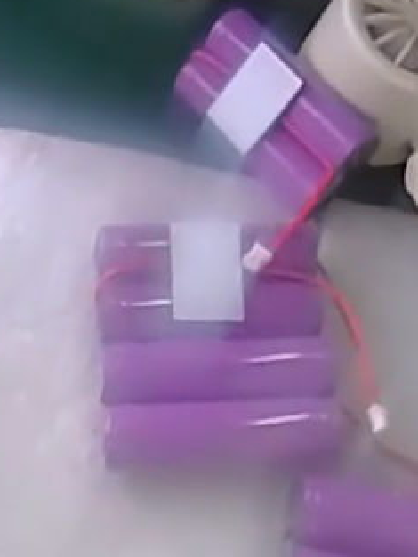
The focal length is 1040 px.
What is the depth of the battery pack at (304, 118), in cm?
33.7
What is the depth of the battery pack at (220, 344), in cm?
30.2
